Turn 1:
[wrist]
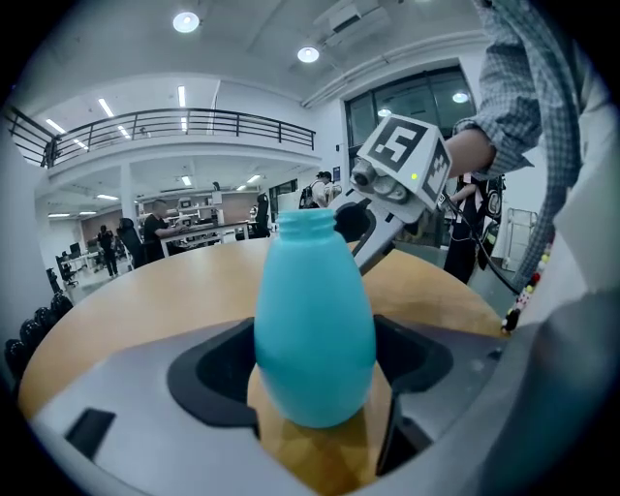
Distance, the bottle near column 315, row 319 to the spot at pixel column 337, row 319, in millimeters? The real-world distance between the bottle near column 315, row 319 and the spot at pixel column 337, row 319 is approximately 11 millimeters.
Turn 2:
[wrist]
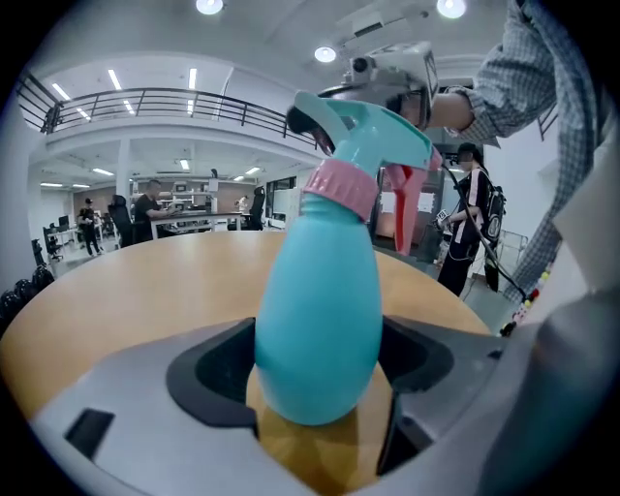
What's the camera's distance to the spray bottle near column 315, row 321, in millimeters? Relative to the camera, the spray bottle near column 315, row 321 sits at a depth of 54 millimeters.
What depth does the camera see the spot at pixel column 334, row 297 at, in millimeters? The camera sees the spot at pixel column 334, row 297 at a depth of 55 millimeters.
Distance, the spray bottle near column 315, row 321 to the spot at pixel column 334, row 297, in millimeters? distance from the spray bottle near column 315, row 321 to the spot at pixel column 334, row 297 is roughly 12 millimeters
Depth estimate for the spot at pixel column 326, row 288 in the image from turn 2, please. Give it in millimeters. The scene depth at the spot at pixel column 326, row 288 in the image from turn 2 is 55 millimeters.
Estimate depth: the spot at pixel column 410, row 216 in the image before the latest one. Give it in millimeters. The distance between the camera and the spot at pixel column 410, row 216 in the image before the latest one comes out to 133 millimeters.
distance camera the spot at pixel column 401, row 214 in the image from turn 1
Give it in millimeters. The camera sees the spot at pixel column 401, row 214 in the image from turn 1 at a depth of 138 millimeters.
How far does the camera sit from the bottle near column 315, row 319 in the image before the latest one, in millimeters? Judging by eye, the bottle near column 315, row 319 in the image before the latest one is 64 millimeters from the camera.
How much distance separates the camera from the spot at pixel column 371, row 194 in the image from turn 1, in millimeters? The scene depth at the spot at pixel column 371, row 194 in the image from turn 1 is 160 millimeters.
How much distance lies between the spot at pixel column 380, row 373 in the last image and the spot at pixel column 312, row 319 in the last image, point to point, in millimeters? The straight-line distance between the spot at pixel column 380, row 373 in the last image and the spot at pixel column 312, row 319 in the last image is 123 millimeters.
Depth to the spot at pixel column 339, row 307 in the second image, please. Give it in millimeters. Looking through the camera, the spot at pixel column 339, row 307 in the second image is about 55 millimeters away.
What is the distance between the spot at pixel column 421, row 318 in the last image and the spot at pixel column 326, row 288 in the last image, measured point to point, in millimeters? A string stretched from the spot at pixel column 421, row 318 in the last image to the spot at pixel column 326, row 288 in the last image would measure 214 millimeters.
